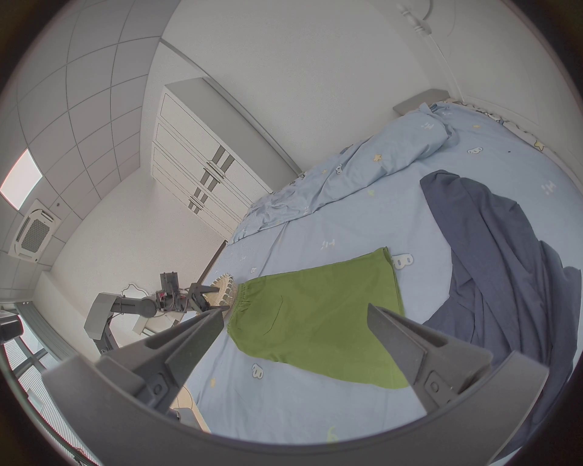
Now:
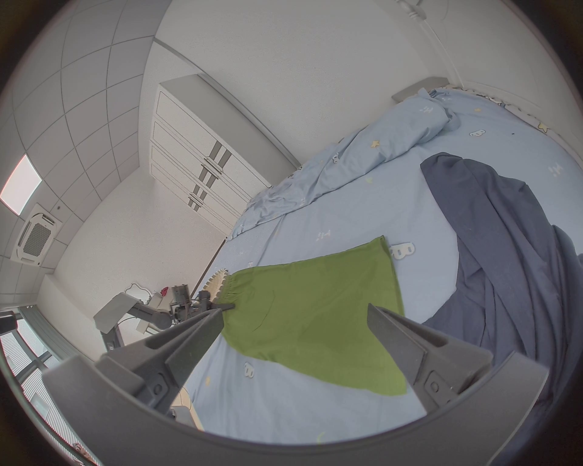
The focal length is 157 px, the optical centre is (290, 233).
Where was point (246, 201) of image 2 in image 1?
[247, 206]
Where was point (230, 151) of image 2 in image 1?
[233, 156]
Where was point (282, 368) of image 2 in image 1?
[291, 369]
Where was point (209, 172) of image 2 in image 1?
[211, 176]
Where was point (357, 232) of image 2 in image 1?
[361, 242]
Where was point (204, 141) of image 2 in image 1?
[207, 145]
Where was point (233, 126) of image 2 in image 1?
[236, 131]
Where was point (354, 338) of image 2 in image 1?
[360, 338]
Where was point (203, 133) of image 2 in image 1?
[206, 136]
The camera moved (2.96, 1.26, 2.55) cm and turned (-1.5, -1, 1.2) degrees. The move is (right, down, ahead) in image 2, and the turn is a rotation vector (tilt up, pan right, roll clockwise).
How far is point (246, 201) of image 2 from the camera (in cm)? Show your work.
In image 1: (247, 206)
Lens distortion: small
Corrected for the turn = (247, 206) rotated by (1.5, 1, -1.2) degrees = (249, 203)
Disparity in x = 249 - 246 = 3 px, too small to triangulate
Estimated depth: about 174.1 cm
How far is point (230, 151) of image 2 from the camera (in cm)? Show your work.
In image 1: (233, 156)
Lens distortion: too large to triangulate
Estimated depth: about 125.3 cm
